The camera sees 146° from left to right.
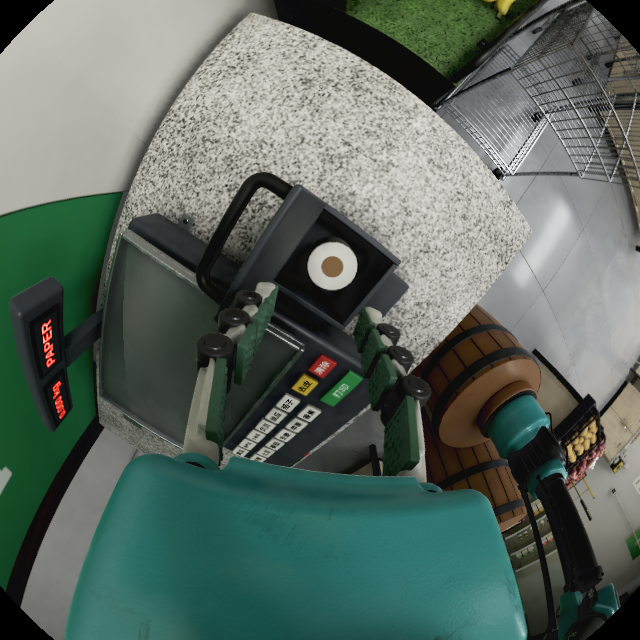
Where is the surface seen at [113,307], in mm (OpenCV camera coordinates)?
(-296, -18, 274)

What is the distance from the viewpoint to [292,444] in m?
0.45

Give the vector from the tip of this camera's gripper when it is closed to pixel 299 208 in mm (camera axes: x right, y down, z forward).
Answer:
(-13, -81, 16)

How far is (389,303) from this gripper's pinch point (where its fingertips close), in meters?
0.24

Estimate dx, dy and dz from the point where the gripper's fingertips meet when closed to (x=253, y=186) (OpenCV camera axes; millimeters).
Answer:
(-45, -97, 7)

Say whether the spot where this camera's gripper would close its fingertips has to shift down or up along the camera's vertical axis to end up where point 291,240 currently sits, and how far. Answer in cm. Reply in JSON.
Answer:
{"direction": "up", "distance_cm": 7.6}

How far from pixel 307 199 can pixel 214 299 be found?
107mm

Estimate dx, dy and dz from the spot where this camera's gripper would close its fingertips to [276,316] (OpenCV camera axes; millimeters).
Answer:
(-55, -6, 174)

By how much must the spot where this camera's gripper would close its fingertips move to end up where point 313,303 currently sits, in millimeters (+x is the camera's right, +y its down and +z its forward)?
(-6, -23, 174)

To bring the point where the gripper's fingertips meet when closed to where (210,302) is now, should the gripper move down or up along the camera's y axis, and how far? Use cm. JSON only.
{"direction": "up", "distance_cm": 2.2}

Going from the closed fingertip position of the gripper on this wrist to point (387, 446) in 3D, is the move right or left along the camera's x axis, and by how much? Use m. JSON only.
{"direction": "right", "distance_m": 0.029}

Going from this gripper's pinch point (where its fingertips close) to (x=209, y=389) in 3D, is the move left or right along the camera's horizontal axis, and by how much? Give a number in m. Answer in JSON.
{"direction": "left", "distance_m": 0.032}

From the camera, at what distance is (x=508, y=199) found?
30.3 cm

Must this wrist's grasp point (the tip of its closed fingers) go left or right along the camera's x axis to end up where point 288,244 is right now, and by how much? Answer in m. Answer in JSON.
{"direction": "left", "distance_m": 0.027}

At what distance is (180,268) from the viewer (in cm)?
25.0

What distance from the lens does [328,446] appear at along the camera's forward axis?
176.9 cm

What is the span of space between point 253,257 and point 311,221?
109 millimetres

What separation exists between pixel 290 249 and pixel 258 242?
0.10 metres

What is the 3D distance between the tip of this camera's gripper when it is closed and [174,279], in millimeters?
207

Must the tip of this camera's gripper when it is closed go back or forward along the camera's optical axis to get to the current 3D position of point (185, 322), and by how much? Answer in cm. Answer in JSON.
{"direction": "forward", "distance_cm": 13.5}
